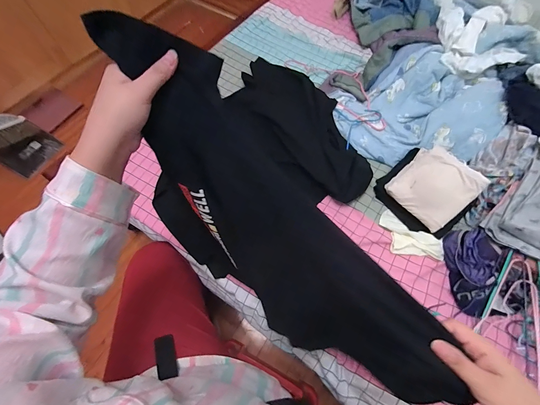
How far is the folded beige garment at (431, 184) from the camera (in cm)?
66.6
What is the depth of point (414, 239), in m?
0.660
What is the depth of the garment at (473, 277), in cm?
61.4
